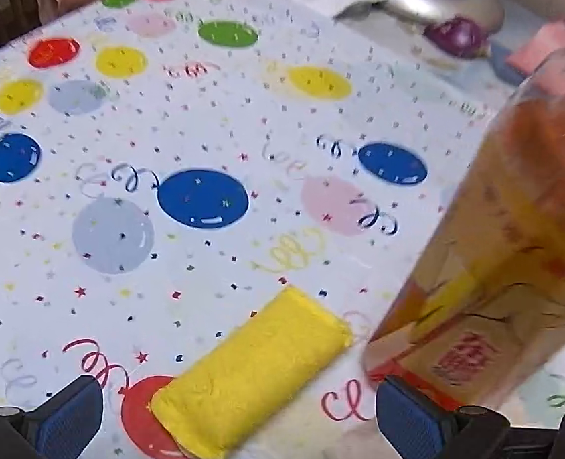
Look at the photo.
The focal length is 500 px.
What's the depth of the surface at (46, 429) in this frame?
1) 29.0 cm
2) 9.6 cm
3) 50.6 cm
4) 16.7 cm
2)
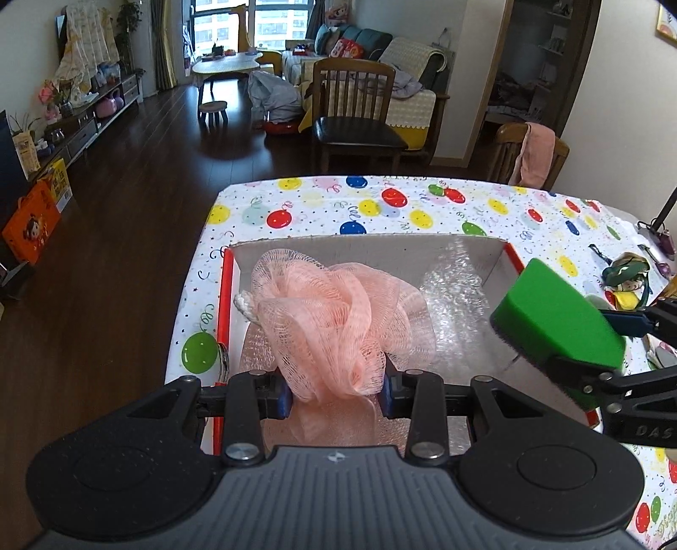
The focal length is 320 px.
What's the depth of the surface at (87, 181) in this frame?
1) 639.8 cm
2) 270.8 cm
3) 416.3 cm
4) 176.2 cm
4)
